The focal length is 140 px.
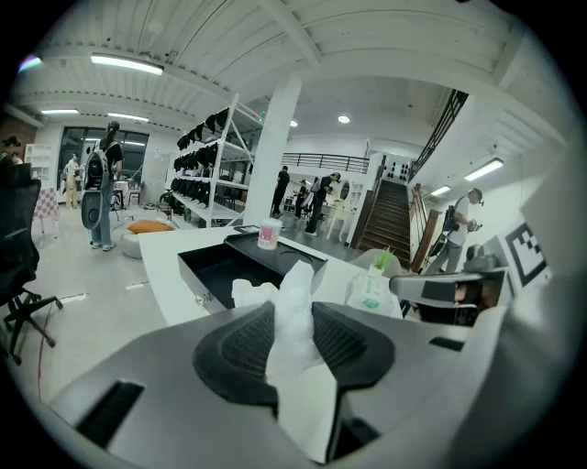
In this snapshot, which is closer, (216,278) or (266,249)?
(216,278)

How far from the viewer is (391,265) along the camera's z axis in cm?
87.5

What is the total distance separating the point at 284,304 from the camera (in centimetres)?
9.5

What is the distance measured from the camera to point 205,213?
1.477 meters

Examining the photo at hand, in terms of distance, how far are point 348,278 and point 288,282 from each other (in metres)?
0.415

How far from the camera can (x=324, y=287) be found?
0.367 metres

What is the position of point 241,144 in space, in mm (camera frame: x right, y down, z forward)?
(-615, -1076, 1429)

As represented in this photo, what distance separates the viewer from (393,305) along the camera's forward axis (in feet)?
1.071

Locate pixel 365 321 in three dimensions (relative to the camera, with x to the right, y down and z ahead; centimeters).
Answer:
(3.8, 4.6, 6.0)

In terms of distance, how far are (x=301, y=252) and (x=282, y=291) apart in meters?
0.286

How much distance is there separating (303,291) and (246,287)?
5.0 cm

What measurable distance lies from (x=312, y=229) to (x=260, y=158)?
2114 millimetres

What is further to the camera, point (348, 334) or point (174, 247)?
point (174, 247)

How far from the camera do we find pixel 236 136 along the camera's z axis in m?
1.440

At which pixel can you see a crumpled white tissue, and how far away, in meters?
[295, 307], 0.095 meters

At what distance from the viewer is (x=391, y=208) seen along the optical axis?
3.691m

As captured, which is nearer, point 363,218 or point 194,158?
point 194,158

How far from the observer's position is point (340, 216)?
316.0cm
